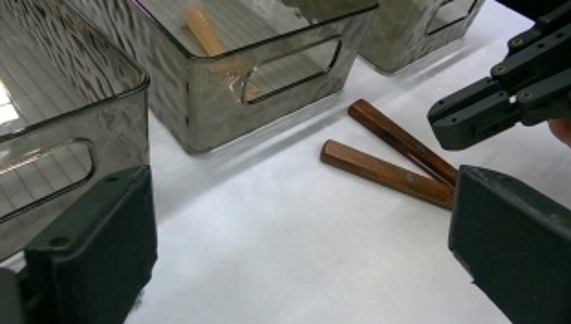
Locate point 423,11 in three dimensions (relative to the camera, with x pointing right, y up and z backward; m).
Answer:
(0.109, 0.119, -0.316)

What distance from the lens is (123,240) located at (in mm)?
78

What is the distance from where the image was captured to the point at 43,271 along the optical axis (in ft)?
0.204

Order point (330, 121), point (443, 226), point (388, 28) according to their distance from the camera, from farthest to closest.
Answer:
point (388, 28) → point (330, 121) → point (443, 226)

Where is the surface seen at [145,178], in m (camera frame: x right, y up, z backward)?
(-0.032, -0.004, -0.090)

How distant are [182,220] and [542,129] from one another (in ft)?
1.043

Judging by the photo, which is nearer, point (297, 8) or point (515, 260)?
point (515, 260)

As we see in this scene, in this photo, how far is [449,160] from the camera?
0.301 m

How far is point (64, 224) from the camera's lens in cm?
6.9

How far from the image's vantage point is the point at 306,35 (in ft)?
0.784

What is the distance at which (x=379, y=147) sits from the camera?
295 millimetres

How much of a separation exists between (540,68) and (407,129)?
0.105 metres

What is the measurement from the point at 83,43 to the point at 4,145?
0.095 m

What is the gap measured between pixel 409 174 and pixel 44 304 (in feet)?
0.781

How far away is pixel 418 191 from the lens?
0.264 m

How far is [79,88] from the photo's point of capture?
263 mm

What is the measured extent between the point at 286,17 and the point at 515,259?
0.313 m

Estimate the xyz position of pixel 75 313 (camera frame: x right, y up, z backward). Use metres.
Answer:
(-0.034, -0.025, -0.063)

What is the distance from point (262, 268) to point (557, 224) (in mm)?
163

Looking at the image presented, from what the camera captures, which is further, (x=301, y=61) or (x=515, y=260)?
(x=301, y=61)

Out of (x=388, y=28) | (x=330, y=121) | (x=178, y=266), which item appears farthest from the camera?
(x=388, y=28)

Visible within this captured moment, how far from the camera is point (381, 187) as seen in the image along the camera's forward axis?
0.270 m

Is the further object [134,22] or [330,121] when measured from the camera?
[330,121]
